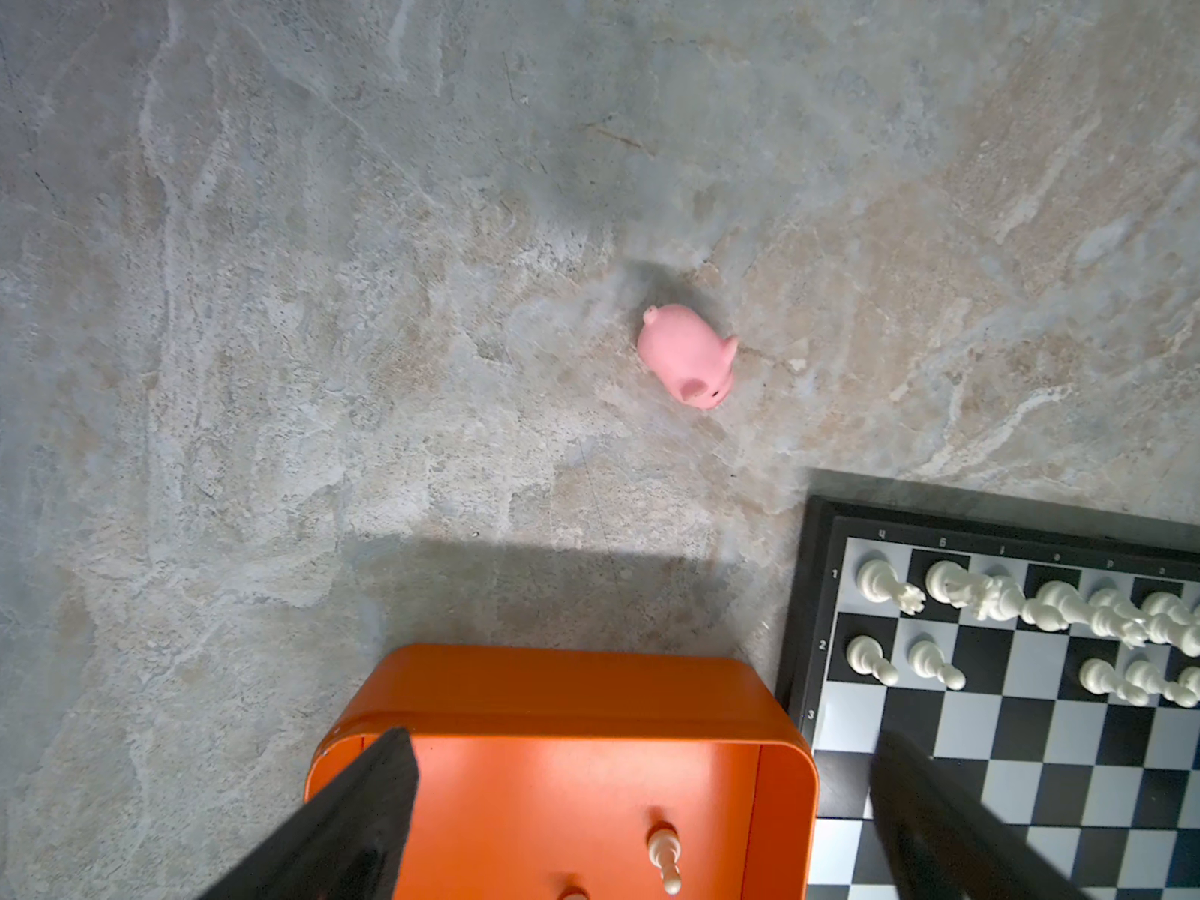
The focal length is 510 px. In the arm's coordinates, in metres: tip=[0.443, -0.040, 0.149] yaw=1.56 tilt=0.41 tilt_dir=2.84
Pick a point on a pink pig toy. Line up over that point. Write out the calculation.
Pink pig toy: at (684, 351)
Going straight down, the gripper lands at: (598, 558)
Offset right in the picture ≈ 0.033 m
Offset up in the picture ≈ 0.085 m
Picture right, in the arm's axes = (cos(yaw), sin(yaw)) = (cos(1.56), sin(1.56)) = (0.011, 1.000)
Picture up, in the arm's axes = (-sin(yaw), cos(yaw)) = (-1.000, 0.011)
Move = offset right × picture right + offset up × picture up = 0.033 × (0.011, 1.000) + 0.085 × (-1.000, 0.011) = (-0.085, 0.034) m
Goal = tip + move = (0.443, -0.040) + (-0.085, 0.034) = (0.358, -0.006) m
Length of the move = √((-0.085)² + 0.034²) = 0.092 m
Lined up to begin with (within 0.02 m)? 0.092 ≥ 0.02, so no
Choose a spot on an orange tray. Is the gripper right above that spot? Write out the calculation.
Orange tray: at (519, 766)
Going straight down, the gripper lands at: (598, 558)
Offset right in the picture ≈ -0.038 m
Offset up in the picture ≈ -0.088 m
Picture right, in the arm's axes = (cos(yaw), sin(yaw)) = (cos(1.56), sin(1.56)) = (0.011, 1.000)
Picture up, in the arm's axes = (-sin(yaw), cos(yaw)) = (-1.000, 0.011)
Move = offset right × picture right + offset up × picture up = -0.038 × (0.011, 1.000) + (-0.088) × (-1.000, 0.011) = (0.088, -0.039) m
Goal = tip + move = (0.443, -0.040) + (0.088, -0.039) = (0.531, -0.079) m
Length of the move = √(0.088² + (-0.039)²) = 0.096 m
Lined up (within 0.02 m)? 0.096 ≥ 0.02, so no
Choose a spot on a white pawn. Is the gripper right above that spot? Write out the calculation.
White pawn: at (929, 664)
Going straight down, the gripper lands at: (598, 558)
Offset right in the picture ≈ 0.151 m
Offset up in the picture ≈ -0.046 m
Picture right, in the arm's axes = (cos(yaw), sin(yaw)) = (cos(1.56), sin(1.56)) = (0.011, 1.000)
Picture up, in the arm's axes = (-sin(yaw), cos(yaw)) = (-1.000, 0.011)
Move = offset right × picture right + offset up × picture up = 0.151 × (0.011, 1.000) + (-0.046) × (-1.000, 0.011) = (0.048, 0.150) m
Goal = tip + move = (0.443, -0.040) + (0.048, 0.150) = (0.491, 0.110) m
Length of the move = √(0.048² + 0.150²) = 0.157 m
Lined up (within 0.02 m)? 0.157 ≥ 0.02, so no
